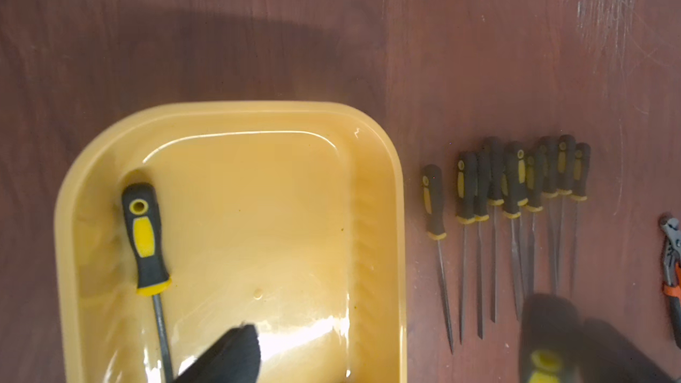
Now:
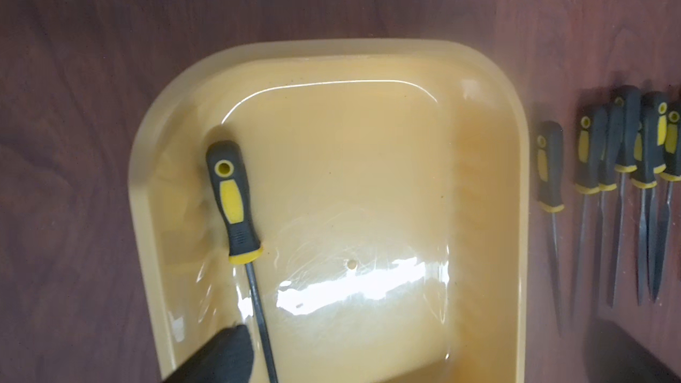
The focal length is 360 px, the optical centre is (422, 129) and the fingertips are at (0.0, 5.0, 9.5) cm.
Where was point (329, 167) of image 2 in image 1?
[239, 204]
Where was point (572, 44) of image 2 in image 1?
[448, 104]
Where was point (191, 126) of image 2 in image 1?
[109, 170]
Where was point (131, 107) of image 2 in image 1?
[49, 153]
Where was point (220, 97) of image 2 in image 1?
[139, 144]
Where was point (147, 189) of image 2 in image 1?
[70, 227]
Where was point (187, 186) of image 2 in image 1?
[101, 223]
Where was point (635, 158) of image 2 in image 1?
[502, 193]
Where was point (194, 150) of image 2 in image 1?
[111, 191]
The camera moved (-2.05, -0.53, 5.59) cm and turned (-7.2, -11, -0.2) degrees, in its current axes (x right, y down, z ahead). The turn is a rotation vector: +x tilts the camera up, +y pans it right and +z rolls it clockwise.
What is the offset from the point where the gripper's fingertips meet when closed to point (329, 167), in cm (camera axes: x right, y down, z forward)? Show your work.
Match in image 1: (239, 204)
Lens distortion: small, but non-square pixels can throw off triangulation
Depth ~ 21.0 cm
Right of the camera ~ -5.4 cm
Down from the camera ~ 2.0 cm
Offset = (right, down, depth) - fingertips = (-5.4, 2.0, 21.0) - (0.0, 5.0, 9.5) = (-5.4, -3.0, 11.5) cm
Between the fingers? no
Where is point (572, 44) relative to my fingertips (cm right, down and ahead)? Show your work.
Match in image 1: (448, 104)
Lens distortion: small
Corrected for the turn = (448, 104) rotated by (7.2, 11, 0.2) degrees = (521, 56)
Parallax in x = 521 - 572 = -51 px
Pixels from centre = 521 - 422 = 99 px
Depth = (focal length * move right - pixels from centre * move ahead) / parallax = (360 * (-2.05) - 99 * 5.59) / (-51) = (-738 - 553.41) / (-51) = -1291.41 / (-51) = 25.3 cm
Right of the camera ~ 10.6 cm
Down from the camera ~ -5.6 cm
Offset = (right, down, depth) - fingertips = (10.6, -5.6, 25.3) - (0.0, 5.0, 9.5) = (10.6, -10.6, 15.8) cm
Between the fingers? no
